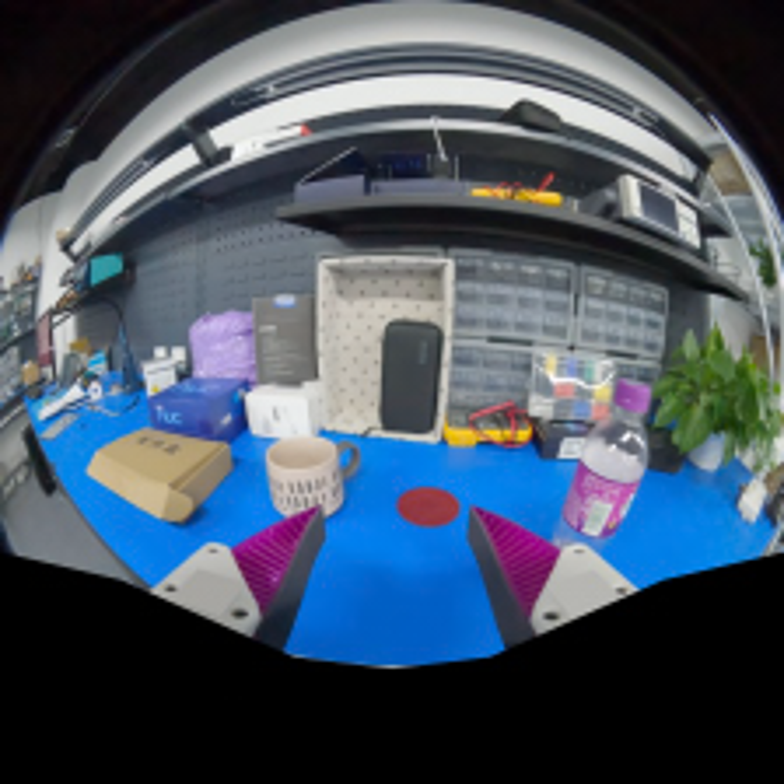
The small red round coaster near (428,505) and the dark panel near (386,351): distance (centimetres)? 28 centimeters.
What's the 3D distance the blue tabletop near (386,596) to the beige mug near (309,474) (centimetres)? 16 centimeters.
Which is closer to where the photo was taken from, the blue tabletop near (386,596) or the tan box near (159,470)? The blue tabletop.
Find the true width of the dark panel near (386,351). (Unit: centimetres) 10 centimeters.
Of the two, the small red round coaster near (428,505) and the dark panel near (386,351), which is closest to the camera? The small red round coaster.
Could you figure out which of the beige mug near (309,474) and the purple container near (222,348) is farther away? The purple container.
Along its longest axis, how long is the dark panel near (386,351) (centimetres)? 21 centimeters.
